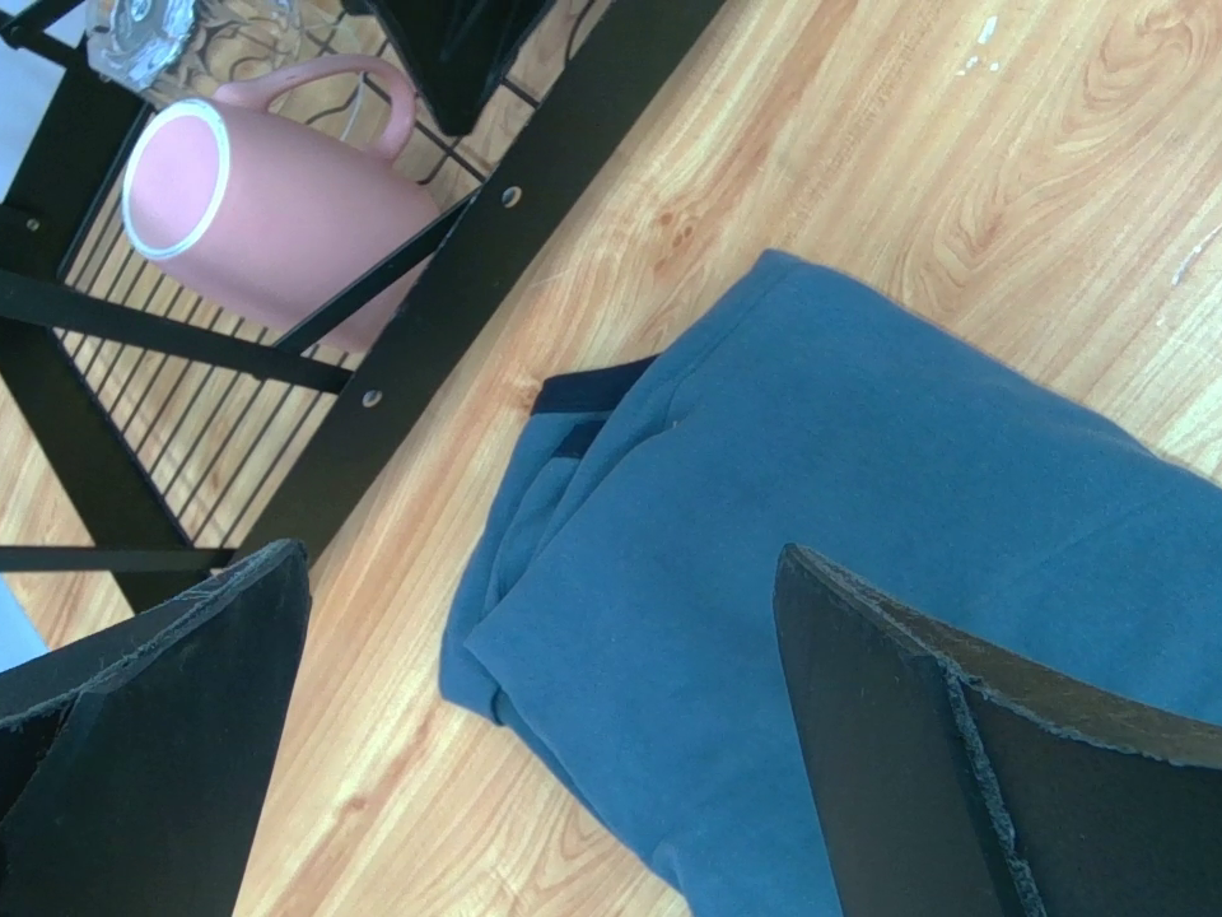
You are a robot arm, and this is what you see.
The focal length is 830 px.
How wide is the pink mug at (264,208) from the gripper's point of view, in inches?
4.1
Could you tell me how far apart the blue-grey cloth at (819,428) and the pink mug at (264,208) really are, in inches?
7.9
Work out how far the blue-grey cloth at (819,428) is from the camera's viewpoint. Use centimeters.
25.8
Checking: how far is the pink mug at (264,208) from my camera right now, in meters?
0.285
